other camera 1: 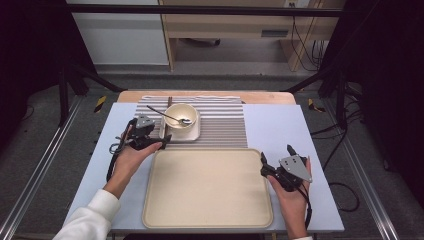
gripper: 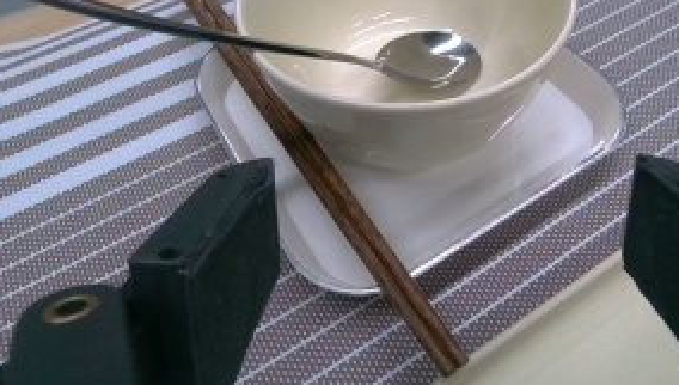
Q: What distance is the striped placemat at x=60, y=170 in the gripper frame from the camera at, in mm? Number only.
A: 245
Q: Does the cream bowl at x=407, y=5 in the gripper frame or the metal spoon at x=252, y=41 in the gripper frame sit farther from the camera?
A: cream bowl
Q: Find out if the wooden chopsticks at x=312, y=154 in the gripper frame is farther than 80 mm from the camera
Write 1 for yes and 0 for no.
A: 1
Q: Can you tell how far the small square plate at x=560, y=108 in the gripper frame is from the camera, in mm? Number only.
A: 222
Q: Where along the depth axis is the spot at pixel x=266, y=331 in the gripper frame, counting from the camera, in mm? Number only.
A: 192
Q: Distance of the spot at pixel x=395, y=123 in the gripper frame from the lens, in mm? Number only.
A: 156
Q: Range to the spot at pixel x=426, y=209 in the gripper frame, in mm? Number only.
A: 207
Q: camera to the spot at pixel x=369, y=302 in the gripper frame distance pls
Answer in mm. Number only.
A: 192
